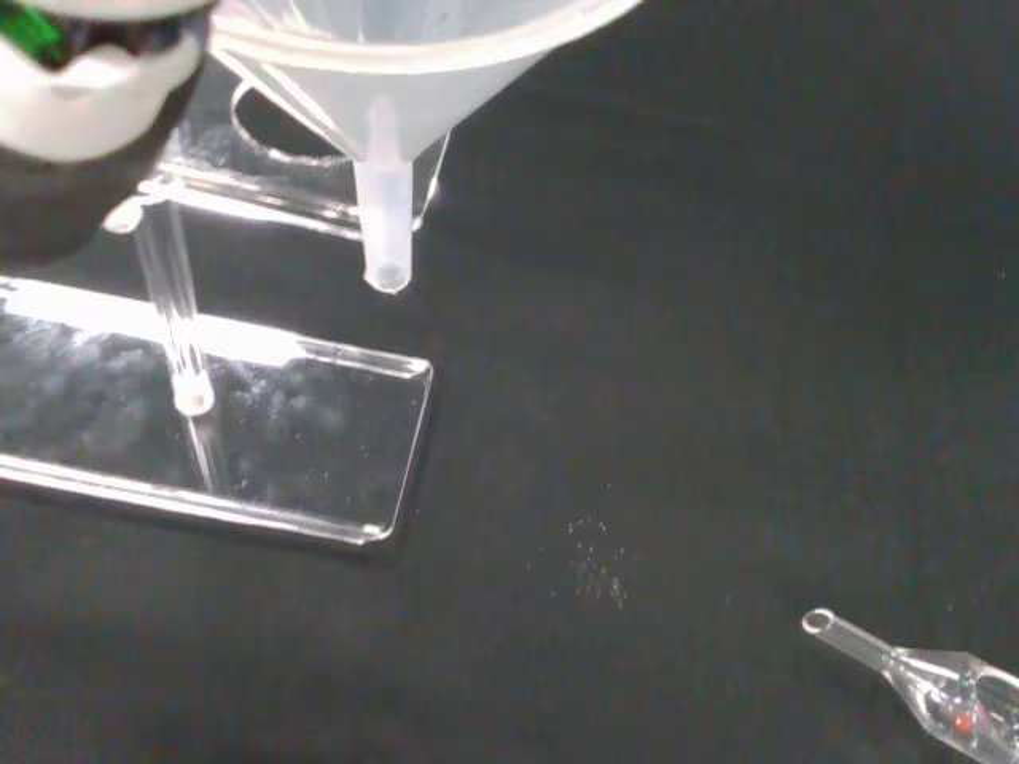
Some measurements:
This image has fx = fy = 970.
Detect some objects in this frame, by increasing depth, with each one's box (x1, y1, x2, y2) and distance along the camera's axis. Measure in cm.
1. clear acrylic stand: [140, 59, 449, 240]; 28.1 cm
2. clear glass pipette: [802, 610, 1019, 764]; 39.9 cm
3. clear acrylic stand: [0, 199, 433, 544]; 43.8 cm

